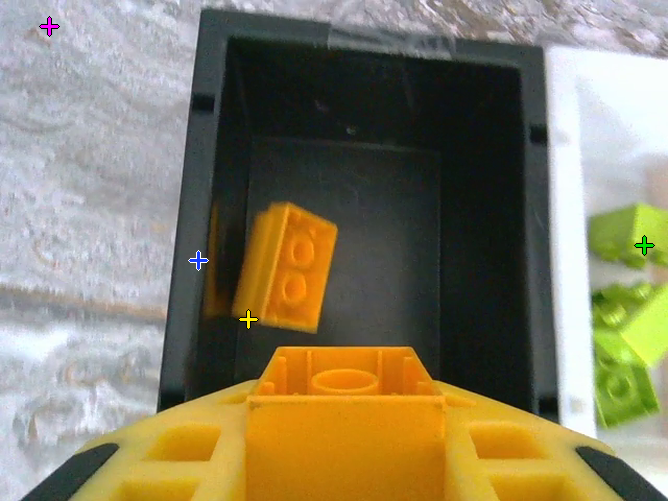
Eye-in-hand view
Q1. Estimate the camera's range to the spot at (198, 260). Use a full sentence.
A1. The z-distance from the camera to the spot at (198, 260) is 12.1 cm.

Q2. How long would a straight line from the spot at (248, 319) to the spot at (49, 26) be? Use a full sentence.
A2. The spot at (248, 319) and the spot at (49, 26) are 18.0 cm apart.

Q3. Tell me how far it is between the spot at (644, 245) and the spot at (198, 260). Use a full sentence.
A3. The spot at (198, 260) lies at a distance from the spot at (644, 245) of about 19.5 cm.

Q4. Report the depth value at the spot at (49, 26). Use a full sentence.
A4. Looking through the camera, the spot at (49, 26) is about 20.5 cm away.

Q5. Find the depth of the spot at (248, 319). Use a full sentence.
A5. The distance from the camera to the spot at (248, 319) comes out to 19.3 cm.

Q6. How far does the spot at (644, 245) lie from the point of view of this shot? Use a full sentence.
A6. The spot at (644, 245) is at a depth of 18.8 cm.

